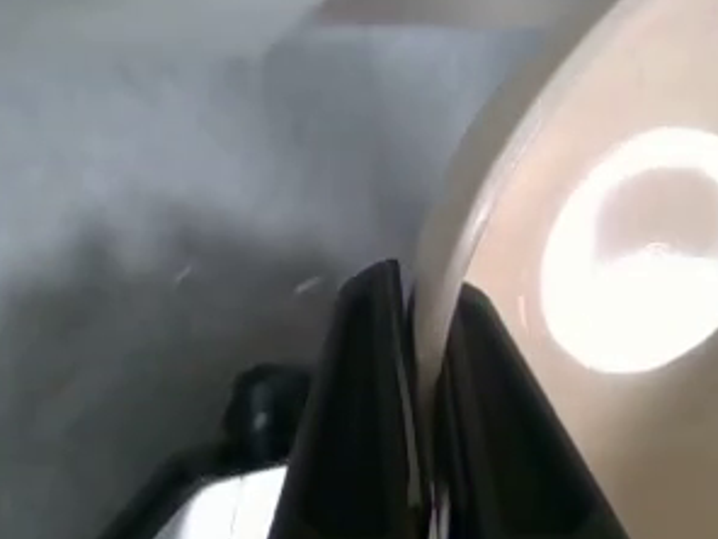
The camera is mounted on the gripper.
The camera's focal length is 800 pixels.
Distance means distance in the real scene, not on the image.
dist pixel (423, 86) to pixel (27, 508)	496mm
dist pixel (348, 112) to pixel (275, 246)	131mm
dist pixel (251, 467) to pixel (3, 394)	270mm
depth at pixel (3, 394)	624mm
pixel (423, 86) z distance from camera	720mm
